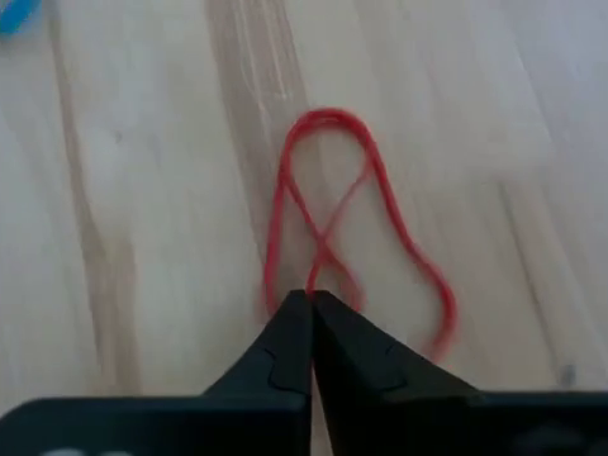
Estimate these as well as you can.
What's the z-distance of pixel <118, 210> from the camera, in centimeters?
10.3
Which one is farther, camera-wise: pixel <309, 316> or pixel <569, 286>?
pixel <569, 286>
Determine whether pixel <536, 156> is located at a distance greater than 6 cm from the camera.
Yes.
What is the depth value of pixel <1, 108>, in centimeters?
10.3
